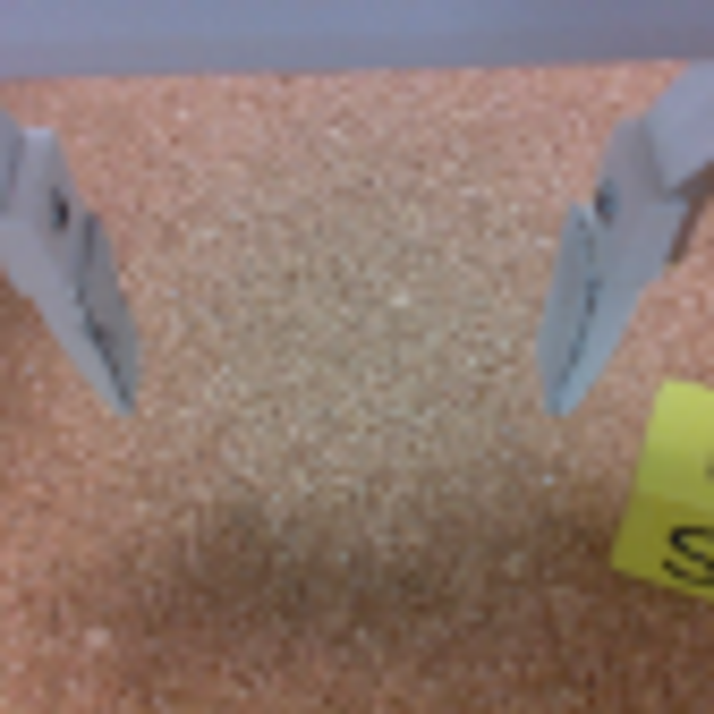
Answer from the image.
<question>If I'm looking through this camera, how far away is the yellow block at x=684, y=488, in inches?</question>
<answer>7.6 in from the camera.</answer>
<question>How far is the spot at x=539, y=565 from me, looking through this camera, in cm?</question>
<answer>The depth is 22.1 cm.</answer>
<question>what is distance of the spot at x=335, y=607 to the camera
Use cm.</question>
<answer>Approximately 21.5 cm.</answer>
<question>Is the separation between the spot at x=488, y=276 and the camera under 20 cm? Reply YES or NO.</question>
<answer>NO</answer>
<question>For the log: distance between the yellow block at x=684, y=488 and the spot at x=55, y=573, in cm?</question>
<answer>Somewhere around 15.0 cm.</answer>
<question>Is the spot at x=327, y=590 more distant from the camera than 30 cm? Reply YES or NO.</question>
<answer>NO</answer>
